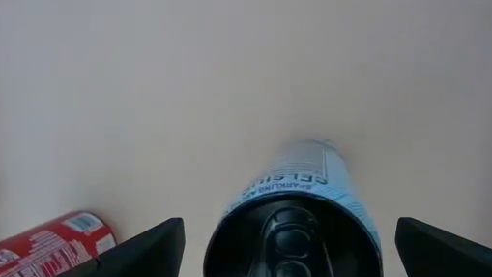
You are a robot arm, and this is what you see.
distance, fingertips to the red can at (x=28, y=257) (centimetres) ... 19.9
fingertips → the white-and-blue canned beverage at (x=294, y=266) (centimetres) ... 1.9
